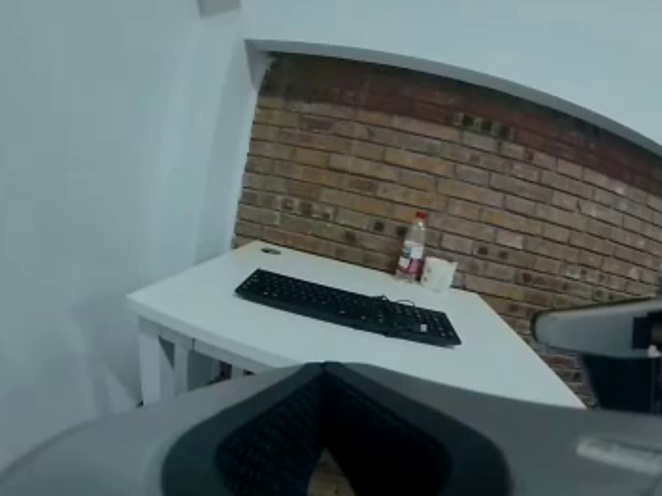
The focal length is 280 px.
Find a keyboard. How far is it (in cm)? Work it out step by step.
Position in the image: (346, 306)
Endpoints: (242, 281), (456, 334)
Apparent span = sqrt((456 - 242)^2 + (334 - 281)^2) = 220 px
Real span ≈ 43.7 cm
Depth = focal length * real span / apparent span = 280 * 43.7 / 220 = 55.6 cm
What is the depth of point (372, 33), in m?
0.72
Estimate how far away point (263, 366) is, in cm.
40.1
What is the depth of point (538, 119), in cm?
79.8
